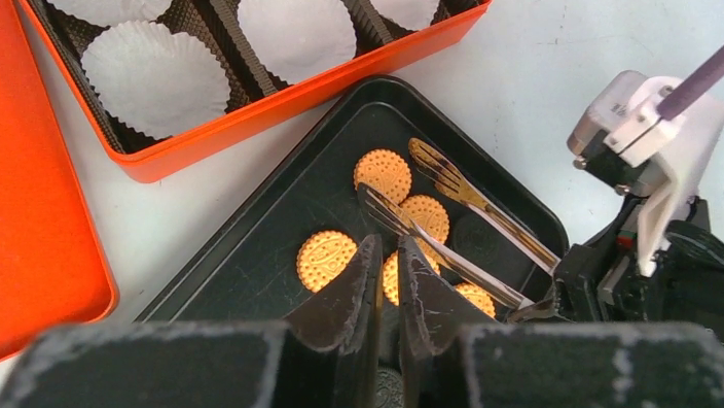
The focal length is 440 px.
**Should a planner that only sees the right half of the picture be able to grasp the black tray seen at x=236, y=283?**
No

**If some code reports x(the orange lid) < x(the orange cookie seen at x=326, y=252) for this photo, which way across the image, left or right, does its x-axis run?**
Right

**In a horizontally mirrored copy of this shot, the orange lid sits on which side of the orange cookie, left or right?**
Right

